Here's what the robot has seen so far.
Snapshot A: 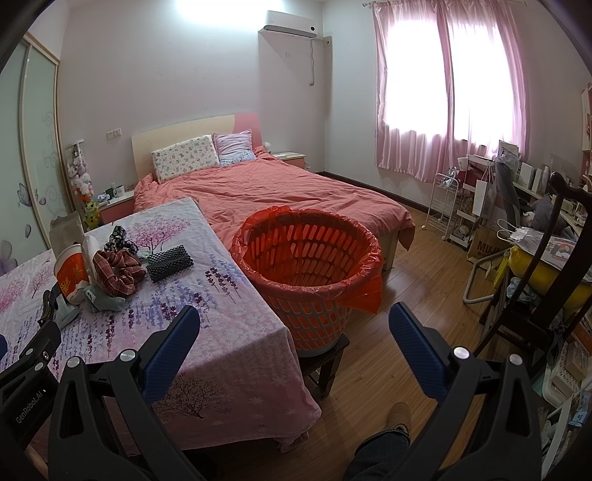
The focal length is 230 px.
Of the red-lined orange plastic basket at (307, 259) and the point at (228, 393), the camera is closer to the point at (228, 393).
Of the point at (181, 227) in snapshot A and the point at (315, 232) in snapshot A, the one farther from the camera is the point at (315, 232) in snapshot A.
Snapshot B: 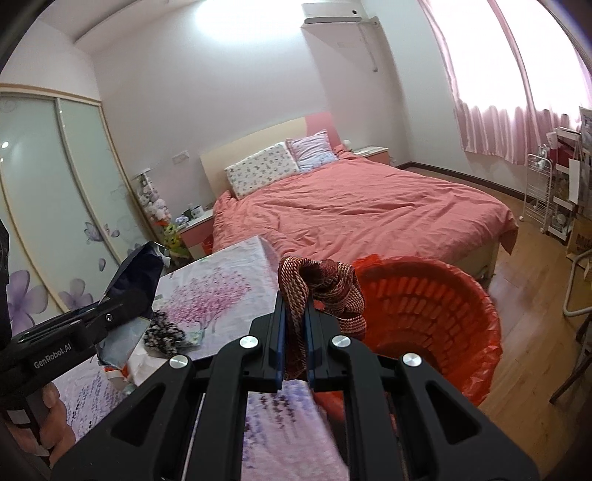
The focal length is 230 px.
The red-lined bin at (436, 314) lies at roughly 33.9 cm from the camera.
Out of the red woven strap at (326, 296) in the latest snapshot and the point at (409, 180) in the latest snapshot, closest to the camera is the red woven strap at (326, 296) in the latest snapshot.
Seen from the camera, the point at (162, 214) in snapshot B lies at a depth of 205.3 cm.
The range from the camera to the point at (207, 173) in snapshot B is 214.5 cm.
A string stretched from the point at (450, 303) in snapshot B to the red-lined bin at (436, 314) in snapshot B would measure 4.7 cm.
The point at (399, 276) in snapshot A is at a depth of 138.4 cm.
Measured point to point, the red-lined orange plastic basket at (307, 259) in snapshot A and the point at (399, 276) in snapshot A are 104.8 cm apart.
